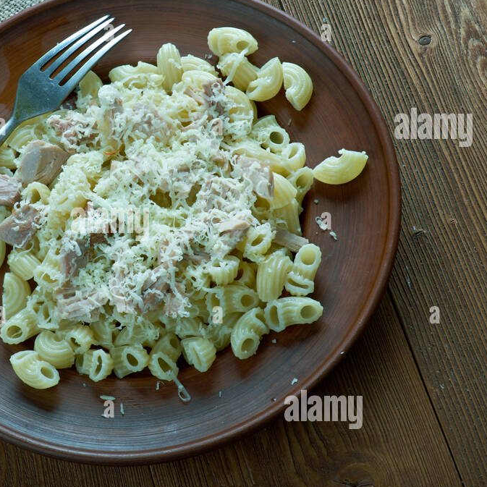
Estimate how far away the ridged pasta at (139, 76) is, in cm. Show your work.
Opposite edges: (109, 79), (163, 75)
True span ~ 2.4 cm
Span in pixels = sqrt((163 - 109)**2 + (79 - 75)**2) = 54 px
Focal length ~ 1230 px
Depth = focal length * true span / span in pixels = 1230 * 2.4 / 54 = 54.7 cm
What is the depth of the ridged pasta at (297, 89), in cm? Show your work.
Opposite edges: (294, 63), (298, 110)
True span ~ 2.1 cm
Span in pixels = sqrt((298 - 294)**2 + (110 - 63)**2) = 47 px
Depth = focal length * true span / span in pixels = 1230 * 2.1 / 47 = 55.0 cm
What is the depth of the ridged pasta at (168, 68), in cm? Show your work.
Opposite edges: (162, 44), (170, 93)
True span ~ 2.2 cm
Span in pixels = sqrt((170 - 162)**2 + (93 - 44)**2) = 50 px
Depth = focal length * true span / span in pixels = 1230 * 2.2 / 50 = 54.1 cm
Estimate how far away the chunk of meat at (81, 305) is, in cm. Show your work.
Opposite edges: (56, 299), (108, 300)
True span ~ 2.2 cm
Span in pixels = sqrt((108 - 56)**2 + (300 - 299)**2) = 52 px
Depth = focal length * true span / span in pixels = 1230 * 2.2 / 52 = 52.0 cm
